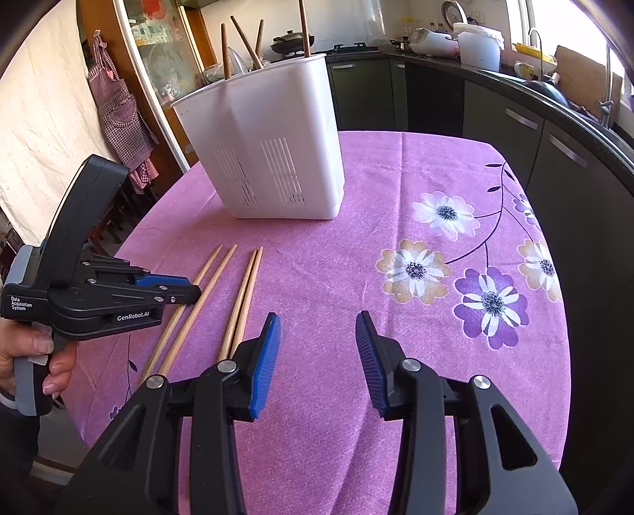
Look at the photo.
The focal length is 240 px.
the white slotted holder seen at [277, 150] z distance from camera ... 18.7cm
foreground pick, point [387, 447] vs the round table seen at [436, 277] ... Point [387, 447]
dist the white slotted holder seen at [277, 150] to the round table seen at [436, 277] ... 16.6cm
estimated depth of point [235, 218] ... 28.4cm
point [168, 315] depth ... 20.9cm
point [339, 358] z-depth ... 15.6cm
